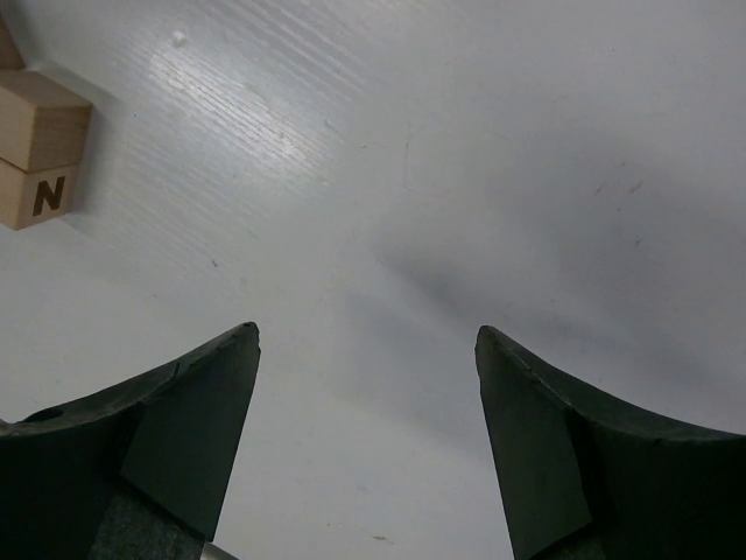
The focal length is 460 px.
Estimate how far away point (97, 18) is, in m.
0.19
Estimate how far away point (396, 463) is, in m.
0.26
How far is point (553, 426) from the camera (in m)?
0.08
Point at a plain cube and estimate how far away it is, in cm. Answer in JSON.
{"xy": [44, 117], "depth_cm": 18.1}
